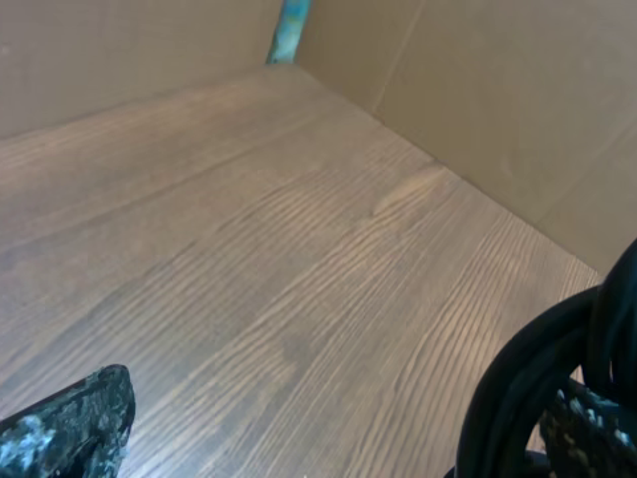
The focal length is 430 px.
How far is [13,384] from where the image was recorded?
0.36m

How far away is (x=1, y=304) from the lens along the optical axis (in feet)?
1.33

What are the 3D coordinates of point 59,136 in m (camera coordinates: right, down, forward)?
(-0.330, -0.131, 0.566)

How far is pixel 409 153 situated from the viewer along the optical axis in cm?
81.7

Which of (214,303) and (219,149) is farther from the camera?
(219,149)

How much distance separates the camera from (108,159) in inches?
22.28

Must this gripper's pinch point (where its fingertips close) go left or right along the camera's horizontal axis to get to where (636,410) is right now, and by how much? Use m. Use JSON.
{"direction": "right", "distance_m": 0.060}

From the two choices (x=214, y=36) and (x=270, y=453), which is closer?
(x=270, y=453)

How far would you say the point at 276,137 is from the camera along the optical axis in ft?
2.35

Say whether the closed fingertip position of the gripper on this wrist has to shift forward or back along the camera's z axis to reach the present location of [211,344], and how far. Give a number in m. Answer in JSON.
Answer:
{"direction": "forward", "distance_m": 0.345}

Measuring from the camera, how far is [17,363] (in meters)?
0.38

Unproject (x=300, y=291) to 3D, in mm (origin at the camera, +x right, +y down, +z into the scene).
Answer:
(-21, 63, 519)

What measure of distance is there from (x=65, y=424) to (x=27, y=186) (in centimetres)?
51.9

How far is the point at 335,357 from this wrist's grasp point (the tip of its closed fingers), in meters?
0.39

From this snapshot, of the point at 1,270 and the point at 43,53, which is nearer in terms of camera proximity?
the point at 1,270

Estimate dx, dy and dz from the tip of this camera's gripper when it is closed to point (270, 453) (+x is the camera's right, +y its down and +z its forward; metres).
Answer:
(-0.048, 0.158, 0.292)

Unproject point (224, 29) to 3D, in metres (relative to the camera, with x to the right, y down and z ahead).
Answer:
(-0.154, -0.347, 0.724)

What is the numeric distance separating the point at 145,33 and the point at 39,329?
41.8 cm

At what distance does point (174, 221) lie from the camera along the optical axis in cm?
53.3

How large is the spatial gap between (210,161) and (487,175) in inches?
19.54

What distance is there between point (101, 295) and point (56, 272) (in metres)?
0.05

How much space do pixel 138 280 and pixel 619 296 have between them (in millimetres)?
456

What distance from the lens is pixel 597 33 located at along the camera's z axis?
0.59 meters

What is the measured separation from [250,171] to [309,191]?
0.300 ft

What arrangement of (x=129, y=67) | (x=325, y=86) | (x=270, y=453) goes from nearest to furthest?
1. (x=270, y=453)
2. (x=129, y=67)
3. (x=325, y=86)

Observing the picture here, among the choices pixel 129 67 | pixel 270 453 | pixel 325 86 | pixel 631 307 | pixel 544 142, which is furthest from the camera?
pixel 325 86

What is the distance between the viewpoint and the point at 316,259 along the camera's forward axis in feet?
1.84
